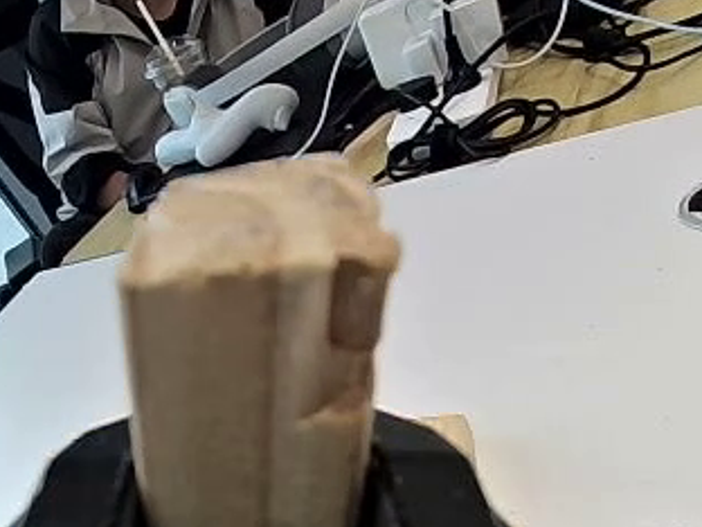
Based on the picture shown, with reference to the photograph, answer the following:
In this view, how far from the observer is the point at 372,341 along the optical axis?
65mm

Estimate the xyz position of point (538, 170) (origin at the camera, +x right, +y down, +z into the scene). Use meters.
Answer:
(0.134, -0.064, 0.539)

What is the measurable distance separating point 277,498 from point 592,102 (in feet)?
1.965

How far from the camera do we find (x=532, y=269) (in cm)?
44.4

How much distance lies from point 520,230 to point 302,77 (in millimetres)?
453

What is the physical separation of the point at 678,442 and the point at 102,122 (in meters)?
1.139

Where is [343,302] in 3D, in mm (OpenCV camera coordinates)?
(-1, 4, 63)

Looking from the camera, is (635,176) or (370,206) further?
(635,176)

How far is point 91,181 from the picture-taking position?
1.225 metres

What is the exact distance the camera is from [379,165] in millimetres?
679

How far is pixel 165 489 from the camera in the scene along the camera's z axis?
66mm

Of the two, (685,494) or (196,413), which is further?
(685,494)

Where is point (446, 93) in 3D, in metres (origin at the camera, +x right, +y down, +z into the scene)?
(0.083, -0.149, 0.670)

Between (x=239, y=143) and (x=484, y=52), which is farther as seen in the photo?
(x=239, y=143)

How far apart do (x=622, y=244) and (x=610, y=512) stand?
0.190 meters

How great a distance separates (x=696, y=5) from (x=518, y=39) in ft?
0.469

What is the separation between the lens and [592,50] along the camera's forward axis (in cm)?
68.4

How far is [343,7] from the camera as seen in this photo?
0.827 metres

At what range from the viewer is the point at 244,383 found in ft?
0.206

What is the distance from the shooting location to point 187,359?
62mm

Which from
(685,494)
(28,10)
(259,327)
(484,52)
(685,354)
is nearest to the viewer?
(259,327)

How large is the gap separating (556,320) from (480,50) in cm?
36.4

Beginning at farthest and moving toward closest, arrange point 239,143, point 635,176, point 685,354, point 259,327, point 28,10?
point 28,10 > point 239,143 > point 635,176 > point 685,354 > point 259,327
